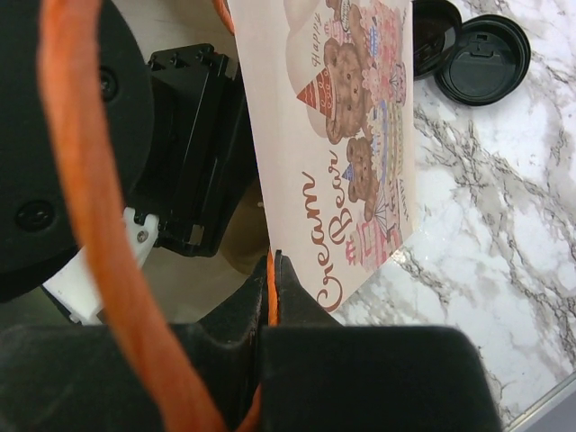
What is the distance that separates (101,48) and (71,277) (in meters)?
0.14

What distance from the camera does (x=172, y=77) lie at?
17.0 centimetres

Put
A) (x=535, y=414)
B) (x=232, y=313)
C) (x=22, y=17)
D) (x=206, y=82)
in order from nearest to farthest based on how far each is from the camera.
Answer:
(x=22, y=17) → (x=232, y=313) → (x=206, y=82) → (x=535, y=414)

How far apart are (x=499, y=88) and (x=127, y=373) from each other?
459mm

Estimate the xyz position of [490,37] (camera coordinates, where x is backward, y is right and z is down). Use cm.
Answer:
(-38.8, 22.2, -20.0)

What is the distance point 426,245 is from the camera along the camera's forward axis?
411 mm

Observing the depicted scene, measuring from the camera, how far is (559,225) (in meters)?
0.40

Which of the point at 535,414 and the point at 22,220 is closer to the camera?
the point at 22,220

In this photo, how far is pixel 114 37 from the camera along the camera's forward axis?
0.06m

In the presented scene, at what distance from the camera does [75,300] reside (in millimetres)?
162

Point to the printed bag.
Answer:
[333, 118]

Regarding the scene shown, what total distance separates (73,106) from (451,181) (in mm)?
417

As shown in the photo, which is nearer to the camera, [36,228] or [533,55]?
[36,228]

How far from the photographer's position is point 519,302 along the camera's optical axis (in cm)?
40.6

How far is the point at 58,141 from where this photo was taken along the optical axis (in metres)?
0.06

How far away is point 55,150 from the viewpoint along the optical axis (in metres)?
0.07

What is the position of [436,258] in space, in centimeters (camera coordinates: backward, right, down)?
(-41.0, 17.0, 4.8)

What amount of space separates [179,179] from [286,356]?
137mm
